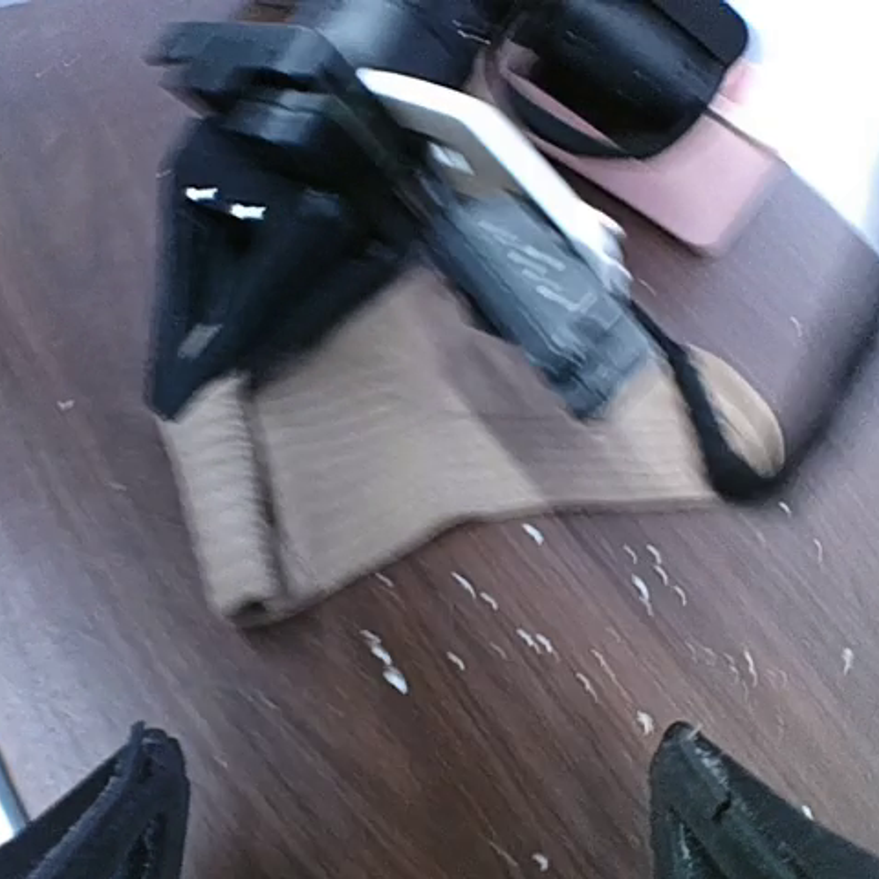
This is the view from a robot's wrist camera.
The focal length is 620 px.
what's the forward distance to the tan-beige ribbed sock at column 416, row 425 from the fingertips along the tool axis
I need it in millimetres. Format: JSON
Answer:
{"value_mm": 122}
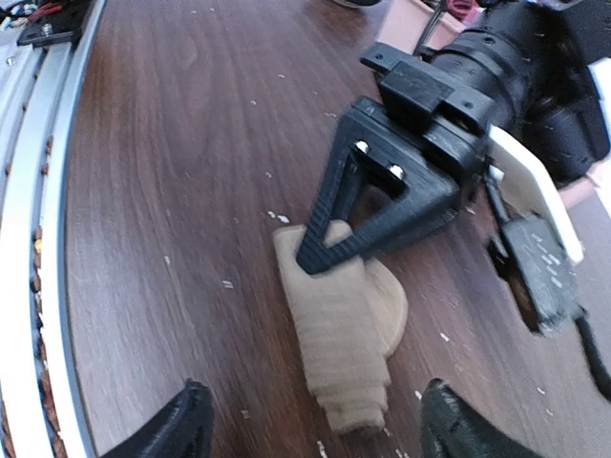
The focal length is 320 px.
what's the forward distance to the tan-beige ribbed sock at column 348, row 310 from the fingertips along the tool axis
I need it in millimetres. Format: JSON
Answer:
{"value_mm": 50}
